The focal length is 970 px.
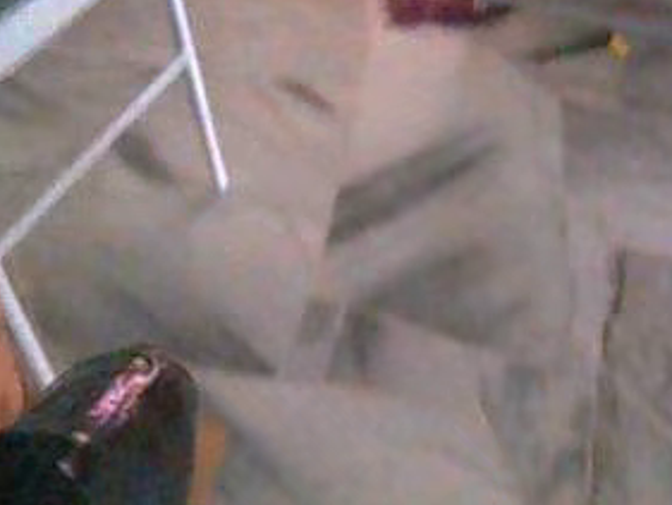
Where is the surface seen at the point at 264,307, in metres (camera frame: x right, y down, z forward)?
(-0.085, 0.068, 1.158)

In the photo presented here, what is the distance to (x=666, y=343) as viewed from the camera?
3.857 ft

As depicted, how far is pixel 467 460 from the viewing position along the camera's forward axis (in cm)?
101.6

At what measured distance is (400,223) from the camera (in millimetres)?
1294

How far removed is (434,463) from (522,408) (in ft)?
0.440

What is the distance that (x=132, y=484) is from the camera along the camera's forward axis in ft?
0.266

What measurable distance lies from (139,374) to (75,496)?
0.023 m

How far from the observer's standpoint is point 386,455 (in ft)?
3.322

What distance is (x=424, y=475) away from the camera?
0.999 m

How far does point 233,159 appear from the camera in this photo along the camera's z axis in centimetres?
136.4

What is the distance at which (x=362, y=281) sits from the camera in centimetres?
120.6

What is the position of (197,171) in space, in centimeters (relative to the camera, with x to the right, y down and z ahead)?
(-18.7, -10.6, 133.7)

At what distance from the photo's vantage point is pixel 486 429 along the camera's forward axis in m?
1.051

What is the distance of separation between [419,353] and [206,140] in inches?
15.33

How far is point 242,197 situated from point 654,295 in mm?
553

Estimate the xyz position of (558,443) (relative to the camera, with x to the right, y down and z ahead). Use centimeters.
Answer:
(24.4, 21.1, 104.3)
